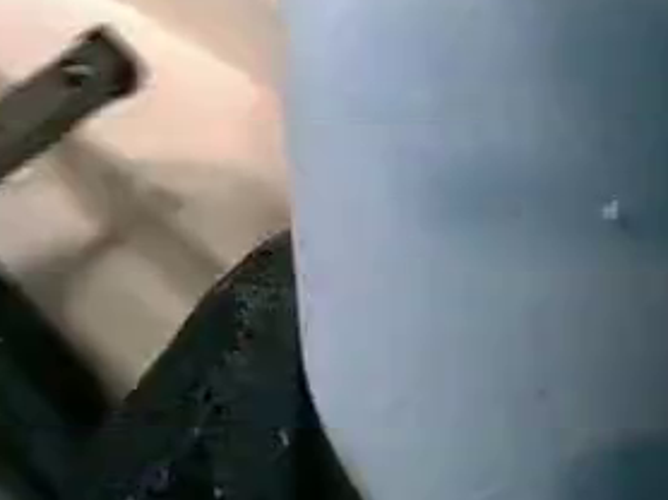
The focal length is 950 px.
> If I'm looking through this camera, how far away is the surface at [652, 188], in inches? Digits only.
1.9
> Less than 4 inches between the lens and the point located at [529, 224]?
yes
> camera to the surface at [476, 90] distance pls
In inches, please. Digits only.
1.9
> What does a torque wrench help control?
How tightly a bolt is turned
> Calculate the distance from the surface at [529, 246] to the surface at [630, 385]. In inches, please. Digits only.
0.5
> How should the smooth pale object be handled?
Gently, backing off first to see it clearly
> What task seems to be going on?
Unclear; the view is too close and blurry
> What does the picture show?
A blurry close-up of a large smooth pale blue-grey surface beside a dark speckled object, with a dark bar and shadows on a light beige background.
